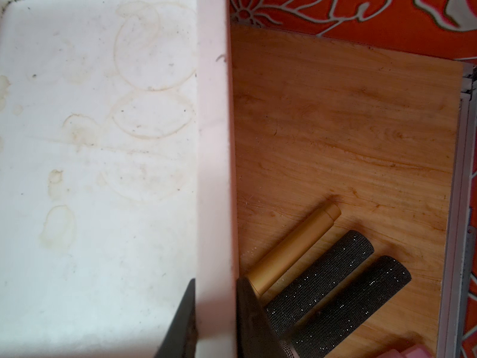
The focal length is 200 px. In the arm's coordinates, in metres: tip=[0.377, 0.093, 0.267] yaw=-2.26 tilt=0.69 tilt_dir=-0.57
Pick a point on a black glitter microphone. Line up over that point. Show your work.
Black glitter microphone: pixel (303, 294)
Going straight down, the gripper lands at: (221, 290)
Offset right in the image ≈ 0.102 m
Offset up in the image ≈ -0.065 m
Image right, in the arm's axes = (cos(yaw), sin(yaw)) = (cos(-2.26), sin(-2.26)) = (-0.636, -0.772)
Image up, in the arm's axes = (-sin(yaw), cos(yaw)) = (0.772, -0.636)
Move = offset right · image right + offset up · image up = 0.102 · (-0.636, -0.772) + (-0.065) · (0.772, -0.636) = (-0.115, -0.037) m
Goal = tip + move = (0.377, 0.093) + (-0.115, -0.037) = (0.262, 0.056) m
Distance to move = √((-0.115)² + (-0.037)²) = 0.121 m
Lined up already (within 0.02 m)? 0.121 ≥ 0.02, so no
